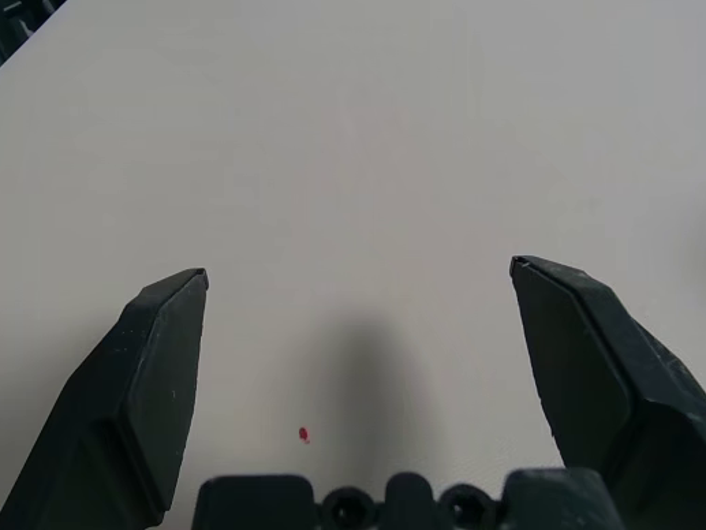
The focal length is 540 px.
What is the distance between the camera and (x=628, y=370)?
0.082 metres

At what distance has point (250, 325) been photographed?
0.593ft

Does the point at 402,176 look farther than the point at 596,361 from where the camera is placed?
Yes

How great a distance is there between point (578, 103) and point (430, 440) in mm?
188

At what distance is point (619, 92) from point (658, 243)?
0.334 ft

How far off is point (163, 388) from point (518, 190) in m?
0.174

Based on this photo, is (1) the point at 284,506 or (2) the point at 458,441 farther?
(2) the point at 458,441

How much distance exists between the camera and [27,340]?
17.7 cm

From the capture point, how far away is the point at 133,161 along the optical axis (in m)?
0.240

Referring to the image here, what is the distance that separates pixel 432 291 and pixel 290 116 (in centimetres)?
12.2

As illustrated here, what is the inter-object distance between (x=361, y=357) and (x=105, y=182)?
142 mm

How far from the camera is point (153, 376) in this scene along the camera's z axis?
86 mm

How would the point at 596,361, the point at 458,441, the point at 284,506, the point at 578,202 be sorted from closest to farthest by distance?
the point at 284,506, the point at 596,361, the point at 458,441, the point at 578,202

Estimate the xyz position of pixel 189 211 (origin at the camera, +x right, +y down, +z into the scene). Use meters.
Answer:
(-0.067, -0.022, 0.218)

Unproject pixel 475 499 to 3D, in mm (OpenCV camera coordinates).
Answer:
(14, 27, 63)

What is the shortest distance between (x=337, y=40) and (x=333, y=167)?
113 millimetres

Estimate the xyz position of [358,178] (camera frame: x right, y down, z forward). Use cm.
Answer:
(0.2, -3.7, 23.0)

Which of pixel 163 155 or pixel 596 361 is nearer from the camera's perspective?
pixel 596 361

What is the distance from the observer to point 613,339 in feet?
0.289

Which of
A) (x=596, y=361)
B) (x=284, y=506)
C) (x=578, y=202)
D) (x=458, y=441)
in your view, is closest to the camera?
(x=284, y=506)

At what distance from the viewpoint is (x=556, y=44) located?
0.299 metres

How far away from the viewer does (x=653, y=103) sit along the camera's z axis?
0.262m

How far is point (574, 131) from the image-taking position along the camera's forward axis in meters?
0.249
